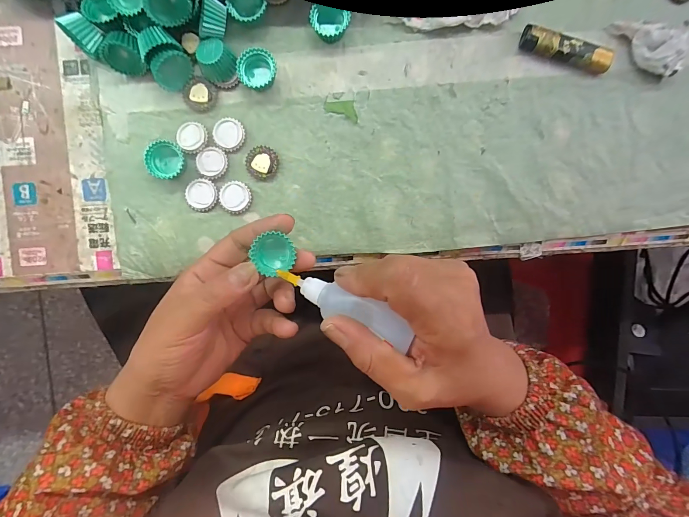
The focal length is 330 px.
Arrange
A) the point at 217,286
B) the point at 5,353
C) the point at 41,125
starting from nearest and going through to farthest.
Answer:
the point at 217,286 → the point at 41,125 → the point at 5,353

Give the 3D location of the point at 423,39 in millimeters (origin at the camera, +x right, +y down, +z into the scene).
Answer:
(70, -194, 297)

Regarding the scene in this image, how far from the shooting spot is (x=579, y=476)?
0.759ft

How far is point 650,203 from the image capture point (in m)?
0.304

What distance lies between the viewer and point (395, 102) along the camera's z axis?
297 millimetres

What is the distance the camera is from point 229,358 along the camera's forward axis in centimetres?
27.2

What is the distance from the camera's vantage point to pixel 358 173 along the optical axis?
0.981 ft

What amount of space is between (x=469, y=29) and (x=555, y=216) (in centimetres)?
18.2

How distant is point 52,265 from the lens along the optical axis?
0.296 metres

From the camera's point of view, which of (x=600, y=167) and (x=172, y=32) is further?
(x=600, y=167)

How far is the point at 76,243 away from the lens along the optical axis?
296 mm

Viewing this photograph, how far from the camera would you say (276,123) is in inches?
11.64

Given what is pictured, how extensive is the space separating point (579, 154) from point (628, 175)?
0.050 metres

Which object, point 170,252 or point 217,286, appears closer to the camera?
point 217,286

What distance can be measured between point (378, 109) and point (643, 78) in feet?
0.801

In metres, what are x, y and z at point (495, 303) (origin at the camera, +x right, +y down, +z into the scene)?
(0.239, 0.071, 0.529)

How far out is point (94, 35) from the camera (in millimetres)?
268

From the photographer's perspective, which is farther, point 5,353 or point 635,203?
point 5,353

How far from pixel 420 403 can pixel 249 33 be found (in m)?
0.320

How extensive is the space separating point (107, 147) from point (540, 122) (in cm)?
38.3

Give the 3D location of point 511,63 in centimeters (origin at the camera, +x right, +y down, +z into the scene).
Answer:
(14.8, -17.3, 29.6)

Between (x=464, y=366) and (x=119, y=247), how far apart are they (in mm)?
293

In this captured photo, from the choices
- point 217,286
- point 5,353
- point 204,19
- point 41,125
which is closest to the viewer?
point 217,286
